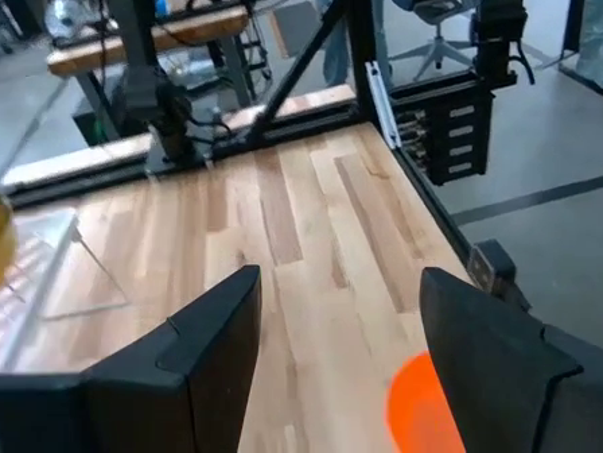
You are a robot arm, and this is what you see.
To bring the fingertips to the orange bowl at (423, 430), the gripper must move 8.9 centimeters to the right, 25.2 centimeters down and 19.5 centimeters forward.
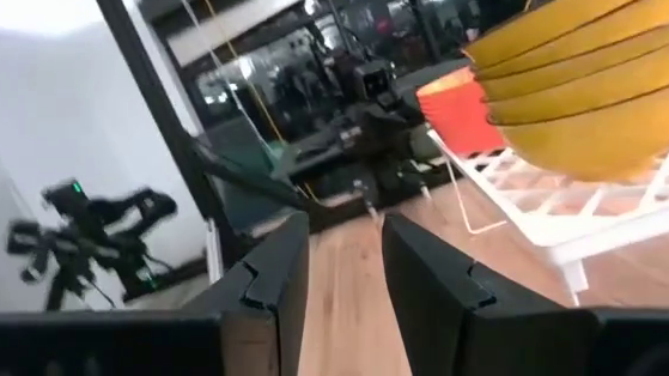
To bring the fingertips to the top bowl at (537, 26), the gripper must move 10.5 centimeters to the right, 5.0 centimeters up and 11.7 centimeters forward.
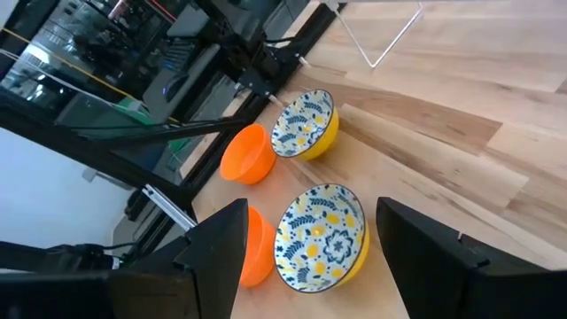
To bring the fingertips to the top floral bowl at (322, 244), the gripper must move 2.8 centimeters to the right, 16.8 centimeters down and 20.2 centimeters forward.
